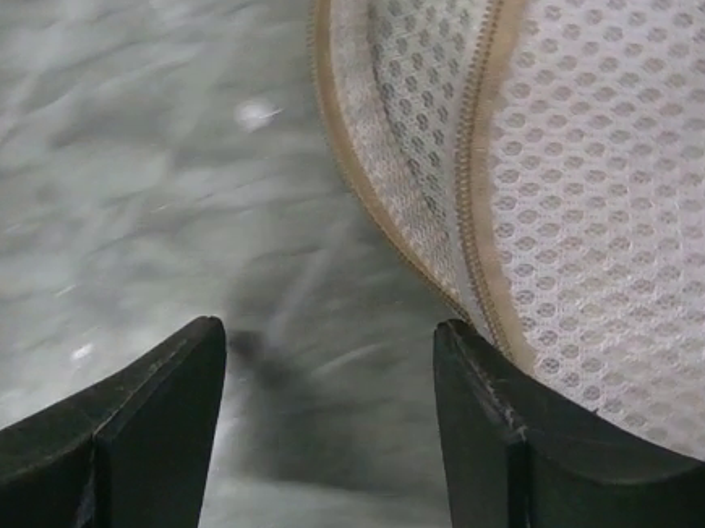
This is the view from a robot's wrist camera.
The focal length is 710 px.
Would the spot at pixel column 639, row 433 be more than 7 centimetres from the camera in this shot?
yep
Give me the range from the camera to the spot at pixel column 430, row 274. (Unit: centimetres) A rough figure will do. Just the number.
15
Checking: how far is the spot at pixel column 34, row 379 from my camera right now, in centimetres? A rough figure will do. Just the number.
16
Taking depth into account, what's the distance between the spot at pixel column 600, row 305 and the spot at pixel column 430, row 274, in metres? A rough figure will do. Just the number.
0.04
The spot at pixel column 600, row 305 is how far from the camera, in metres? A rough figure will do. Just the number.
0.12
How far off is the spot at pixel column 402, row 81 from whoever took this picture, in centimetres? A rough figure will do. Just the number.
14
